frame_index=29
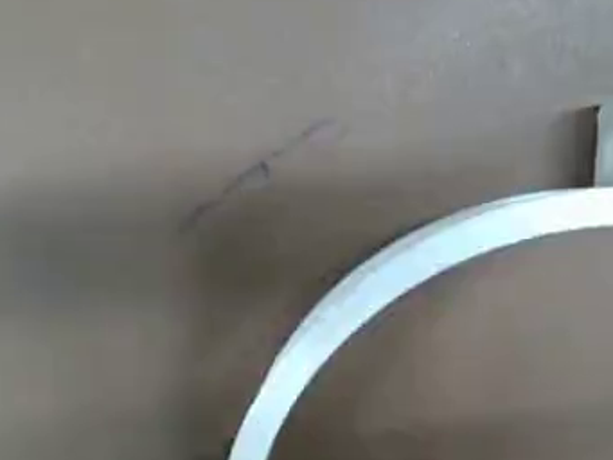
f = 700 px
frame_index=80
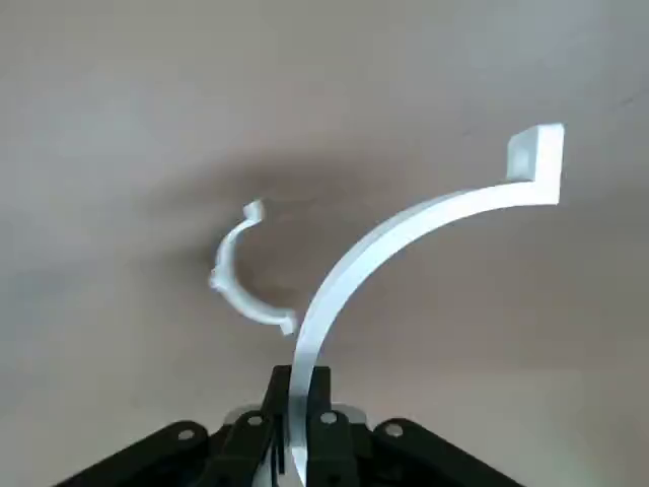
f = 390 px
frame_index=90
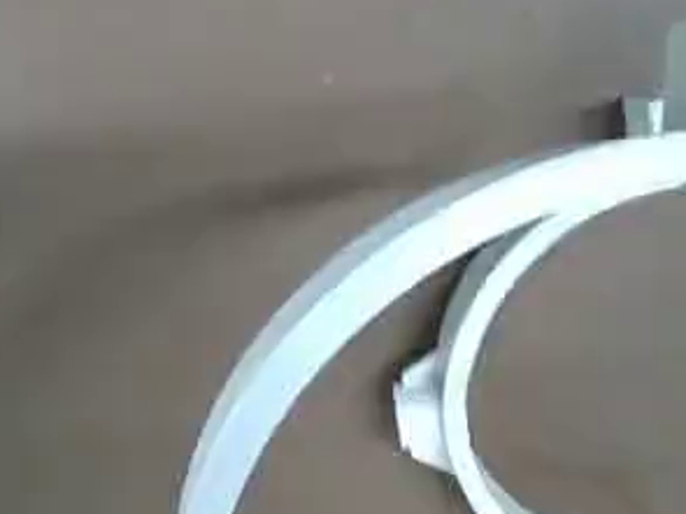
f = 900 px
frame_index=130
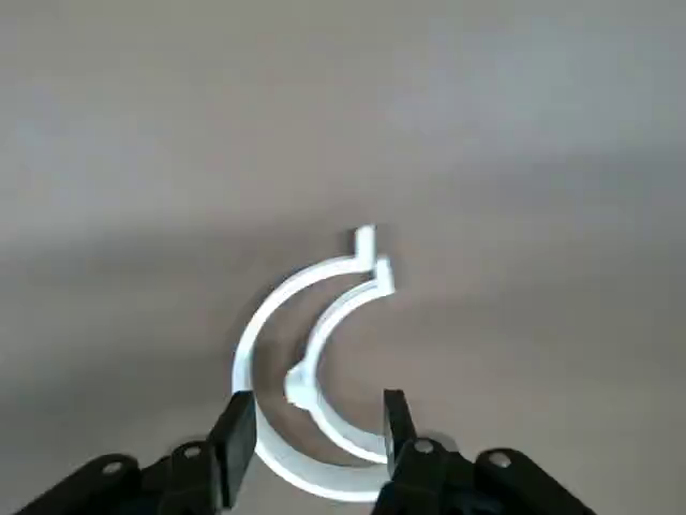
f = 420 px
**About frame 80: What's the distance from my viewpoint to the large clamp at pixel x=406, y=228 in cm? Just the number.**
12.3

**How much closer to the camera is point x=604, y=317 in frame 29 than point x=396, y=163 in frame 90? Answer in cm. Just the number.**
9.1

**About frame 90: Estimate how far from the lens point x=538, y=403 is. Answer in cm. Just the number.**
25.3

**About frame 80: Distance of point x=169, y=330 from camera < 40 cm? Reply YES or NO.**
NO

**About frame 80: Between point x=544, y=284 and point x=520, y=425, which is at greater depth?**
point x=520, y=425

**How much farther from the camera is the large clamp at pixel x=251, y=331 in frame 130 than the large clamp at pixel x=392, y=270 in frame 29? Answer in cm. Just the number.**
14.0

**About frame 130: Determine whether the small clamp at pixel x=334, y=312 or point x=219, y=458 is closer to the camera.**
point x=219, y=458

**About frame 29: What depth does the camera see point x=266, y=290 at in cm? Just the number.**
15.3

